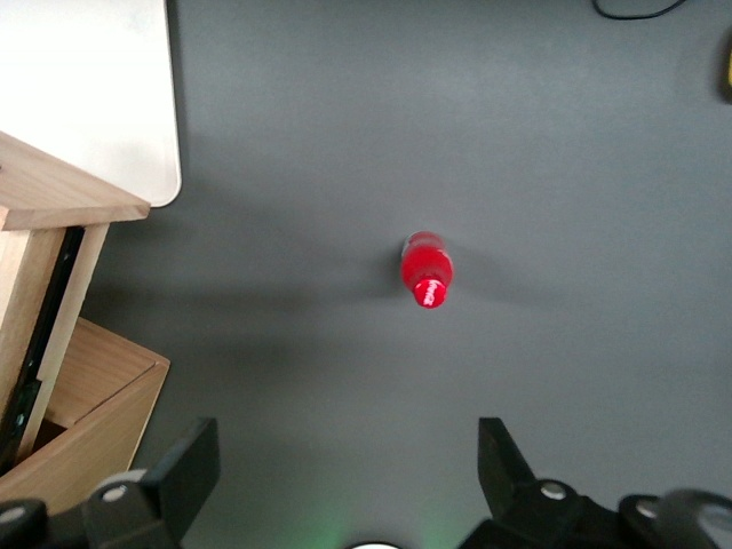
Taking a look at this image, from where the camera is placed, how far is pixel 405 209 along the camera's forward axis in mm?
543

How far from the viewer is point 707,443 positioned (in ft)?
1.931

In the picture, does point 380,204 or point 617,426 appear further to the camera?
point 617,426

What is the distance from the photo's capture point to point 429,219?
54.3 cm

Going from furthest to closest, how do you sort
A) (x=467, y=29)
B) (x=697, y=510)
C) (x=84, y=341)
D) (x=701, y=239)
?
(x=84, y=341) → (x=701, y=239) → (x=467, y=29) → (x=697, y=510)

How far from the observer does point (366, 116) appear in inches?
20.45

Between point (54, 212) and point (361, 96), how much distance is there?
0.344 meters

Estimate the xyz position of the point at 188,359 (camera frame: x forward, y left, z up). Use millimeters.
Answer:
(612, 255, -118)

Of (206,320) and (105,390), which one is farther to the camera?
(206,320)

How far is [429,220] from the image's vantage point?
1.784 ft

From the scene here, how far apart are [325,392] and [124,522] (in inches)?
20.94

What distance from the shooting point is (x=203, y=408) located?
62.9 cm

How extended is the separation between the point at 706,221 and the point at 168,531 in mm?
625

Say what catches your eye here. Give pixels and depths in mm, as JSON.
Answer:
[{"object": "dark rail", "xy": [40, 344], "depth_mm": 349}]

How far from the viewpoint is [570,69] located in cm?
49.3

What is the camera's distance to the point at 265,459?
642 millimetres

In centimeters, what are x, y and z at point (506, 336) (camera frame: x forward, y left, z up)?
(57.2, -17.5, -8.1)

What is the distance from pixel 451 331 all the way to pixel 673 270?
0.281 m
